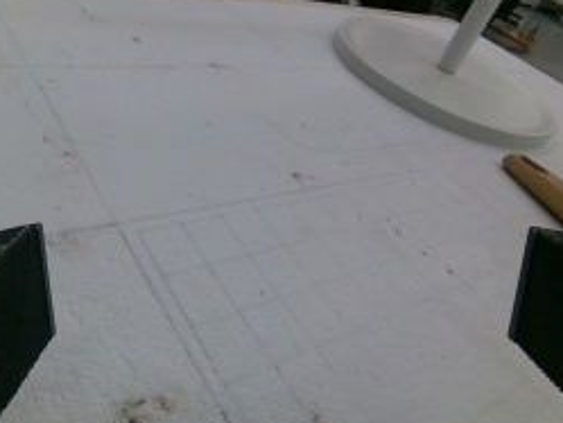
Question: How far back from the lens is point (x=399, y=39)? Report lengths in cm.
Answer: approximately 50.5 cm

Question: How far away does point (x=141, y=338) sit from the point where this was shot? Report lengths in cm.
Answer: approximately 15.5 cm

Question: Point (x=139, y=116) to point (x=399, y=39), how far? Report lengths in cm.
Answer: approximately 33.2 cm

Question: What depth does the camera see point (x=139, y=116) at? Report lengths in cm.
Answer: approximately 26.2 cm

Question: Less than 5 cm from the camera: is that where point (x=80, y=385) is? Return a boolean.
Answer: false

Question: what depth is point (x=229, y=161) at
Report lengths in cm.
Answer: approximately 26.0 cm

